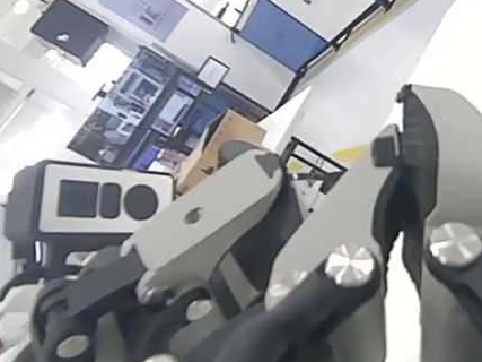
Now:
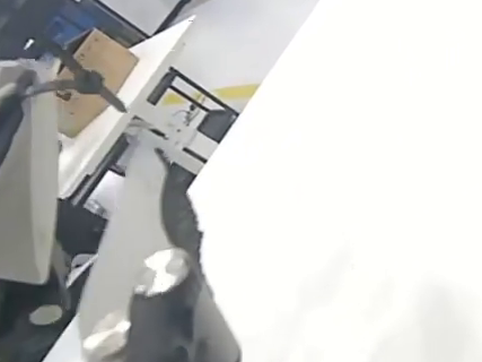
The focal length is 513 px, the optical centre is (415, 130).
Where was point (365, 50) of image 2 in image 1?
[472, 92]
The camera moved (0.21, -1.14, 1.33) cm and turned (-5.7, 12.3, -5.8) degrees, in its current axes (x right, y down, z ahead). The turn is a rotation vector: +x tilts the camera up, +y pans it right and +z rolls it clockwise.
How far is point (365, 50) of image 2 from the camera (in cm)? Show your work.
In image 1: (472, 92)
Lens distortion: small
Without the rotation = (472, 92) rotated by (5.7, -12.3, 5.8) degrees = (368, 41)
Disparity in y = 41 - 50 = -9 px, too small to triangulate
Depth by eye ≈ 46.6 cm
